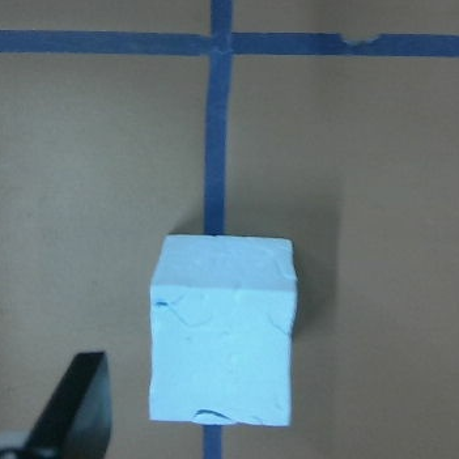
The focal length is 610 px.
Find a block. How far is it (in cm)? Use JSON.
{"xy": [222, 292], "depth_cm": 24.0}
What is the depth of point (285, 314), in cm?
24.0
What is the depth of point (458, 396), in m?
0.31
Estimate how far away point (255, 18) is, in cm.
27.2
